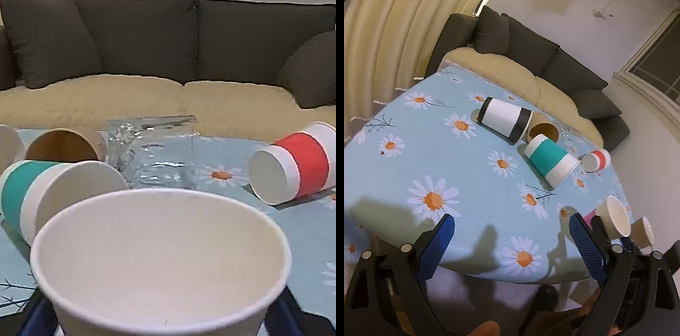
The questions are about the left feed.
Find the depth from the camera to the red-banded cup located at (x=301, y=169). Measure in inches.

Approx. 12.4 inches.

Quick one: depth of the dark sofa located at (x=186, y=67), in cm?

Approx. 131.7 centimeters.

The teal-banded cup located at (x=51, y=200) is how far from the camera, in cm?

Approx. 20.0 centimeters.

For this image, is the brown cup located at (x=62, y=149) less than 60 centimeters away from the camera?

Yes.

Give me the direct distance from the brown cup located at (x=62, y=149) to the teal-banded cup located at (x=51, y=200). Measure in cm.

Approx. 11.5 centimeters.

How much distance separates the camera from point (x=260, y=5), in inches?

Approx. 49.1 inches.

